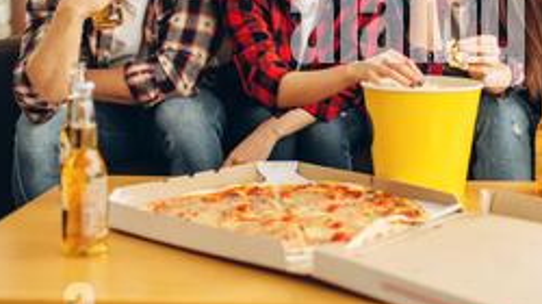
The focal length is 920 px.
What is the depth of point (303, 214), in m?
1.124
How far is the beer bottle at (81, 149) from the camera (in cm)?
103.6
